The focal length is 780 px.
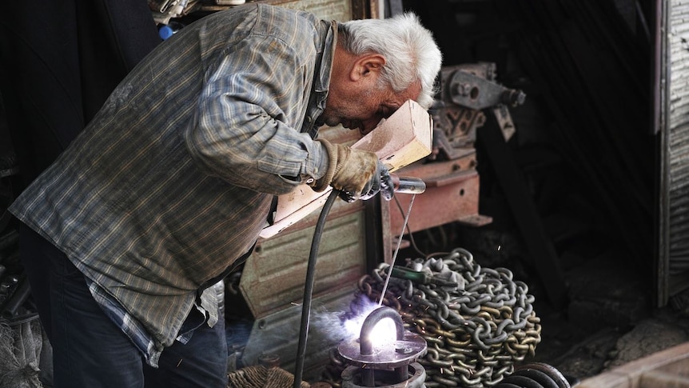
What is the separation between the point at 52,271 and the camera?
239 cm

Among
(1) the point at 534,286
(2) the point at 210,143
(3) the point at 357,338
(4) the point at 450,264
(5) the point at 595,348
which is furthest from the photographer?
(1) the point at 534,286

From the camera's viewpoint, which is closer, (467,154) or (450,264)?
(450,264)

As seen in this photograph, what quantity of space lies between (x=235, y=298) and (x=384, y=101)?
6.55ft

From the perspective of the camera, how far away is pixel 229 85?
201 centimetres

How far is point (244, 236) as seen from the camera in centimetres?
249

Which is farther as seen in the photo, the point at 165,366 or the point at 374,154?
the point at 165,366

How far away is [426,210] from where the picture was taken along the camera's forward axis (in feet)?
16.0

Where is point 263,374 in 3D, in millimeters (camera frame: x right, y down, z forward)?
(-388, 864, 3734)

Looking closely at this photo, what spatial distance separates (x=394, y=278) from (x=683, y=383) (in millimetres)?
2014

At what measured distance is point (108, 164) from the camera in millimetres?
2305

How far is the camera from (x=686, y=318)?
619 cm

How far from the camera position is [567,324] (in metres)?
6.79

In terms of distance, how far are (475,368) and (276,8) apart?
6.79 feet

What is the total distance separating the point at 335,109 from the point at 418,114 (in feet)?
0.87

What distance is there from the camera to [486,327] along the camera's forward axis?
3576 mm

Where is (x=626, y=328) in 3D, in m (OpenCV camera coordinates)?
(2.28, 1.09, 6.31)

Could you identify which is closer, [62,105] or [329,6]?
[62,105]

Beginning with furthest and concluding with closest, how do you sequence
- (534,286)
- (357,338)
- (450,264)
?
1. (534,286)
2. (450,264)
3. (357,338)

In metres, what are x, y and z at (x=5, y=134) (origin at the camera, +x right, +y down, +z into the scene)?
(-1.50, -0.27, 3.47)

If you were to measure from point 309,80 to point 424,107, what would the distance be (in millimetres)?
495

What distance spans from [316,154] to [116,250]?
689 millimetres

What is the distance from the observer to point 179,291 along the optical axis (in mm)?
2504
